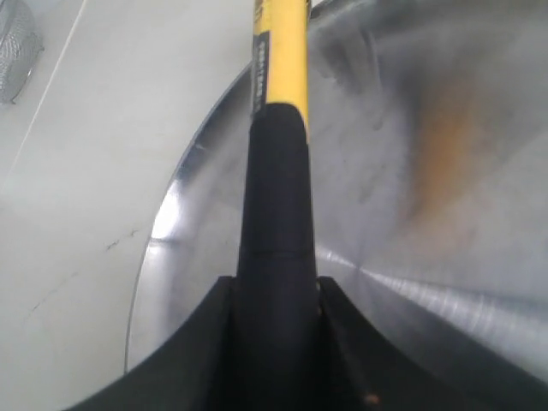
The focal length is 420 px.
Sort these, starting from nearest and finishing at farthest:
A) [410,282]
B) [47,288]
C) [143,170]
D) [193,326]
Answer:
[193,326]
[410,282]
[143,170]
[47,288]

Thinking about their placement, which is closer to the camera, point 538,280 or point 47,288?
point 538,280

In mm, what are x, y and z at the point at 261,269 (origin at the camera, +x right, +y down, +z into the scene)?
(-3, 19, 96)

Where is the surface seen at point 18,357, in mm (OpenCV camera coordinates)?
(-205, 137, 344)

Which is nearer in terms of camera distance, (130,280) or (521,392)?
(521,392)

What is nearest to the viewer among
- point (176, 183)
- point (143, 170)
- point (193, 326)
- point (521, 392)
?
point (193, 326)

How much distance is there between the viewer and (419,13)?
181mm

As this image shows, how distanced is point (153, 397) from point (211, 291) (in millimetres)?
42

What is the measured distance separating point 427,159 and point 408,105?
2.7 centimetres

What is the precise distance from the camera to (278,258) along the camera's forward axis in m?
0.097

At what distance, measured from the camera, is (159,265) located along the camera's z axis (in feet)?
0.775

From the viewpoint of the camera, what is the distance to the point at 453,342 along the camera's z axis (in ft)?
0.425

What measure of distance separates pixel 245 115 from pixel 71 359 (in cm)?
20.3

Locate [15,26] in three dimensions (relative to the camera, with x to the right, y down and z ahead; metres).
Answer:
(-0.395, -0.248, 0.655)

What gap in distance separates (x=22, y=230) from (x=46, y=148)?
10.5 centimetres

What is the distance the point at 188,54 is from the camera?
338mm

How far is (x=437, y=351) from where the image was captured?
0.132m

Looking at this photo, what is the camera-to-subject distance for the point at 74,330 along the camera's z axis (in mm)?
298

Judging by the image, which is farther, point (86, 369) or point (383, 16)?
point (86, 369)

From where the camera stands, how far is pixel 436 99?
165mm

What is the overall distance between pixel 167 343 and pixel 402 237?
3.89 inches

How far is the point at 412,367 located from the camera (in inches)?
2.91
